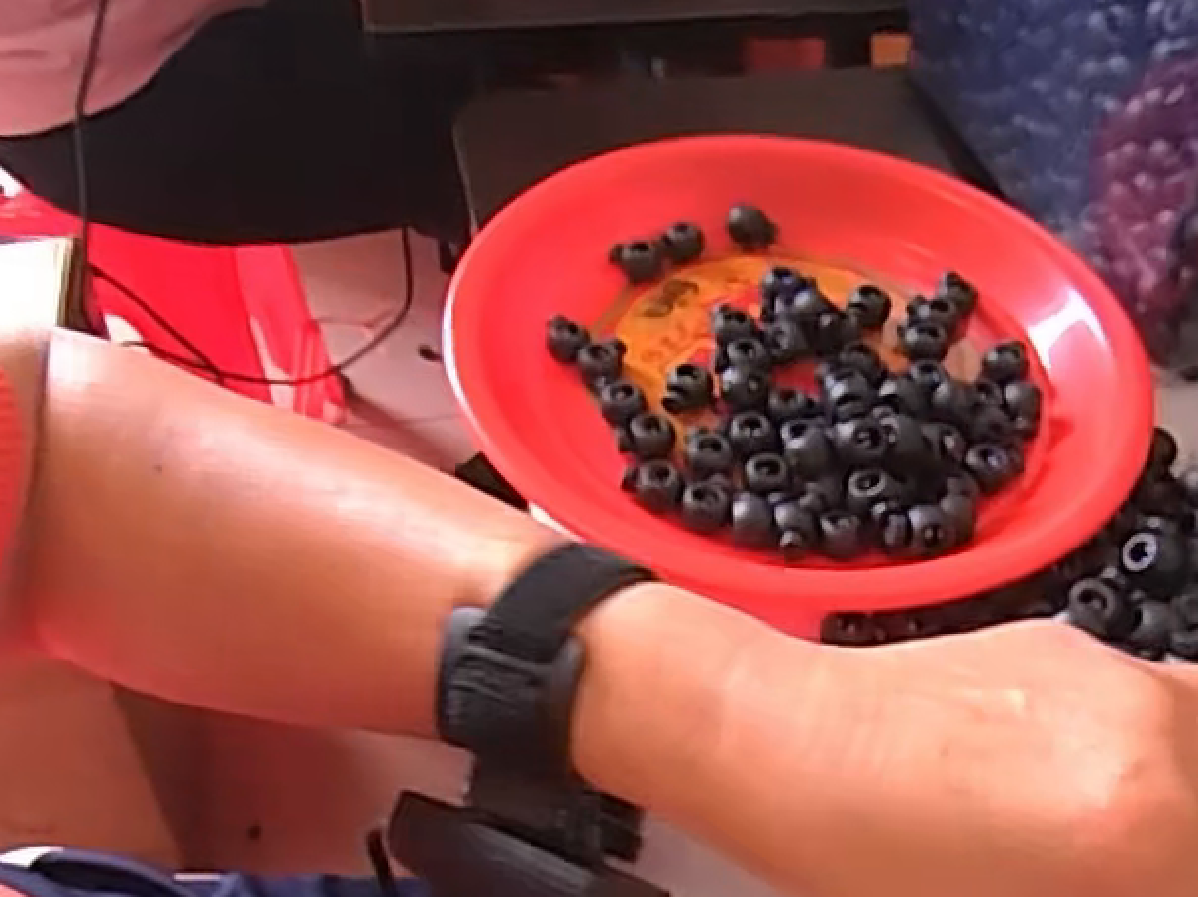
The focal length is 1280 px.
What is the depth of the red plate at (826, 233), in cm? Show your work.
Edges: (447, 375), (1153, 375)
True size ≈ 24.6 cm
Size in pixels = 1153 − 447 = 706 px
Distance = focal length × true size / size in pixels = 1280 × 24.6 / 706 = 44.6 cm
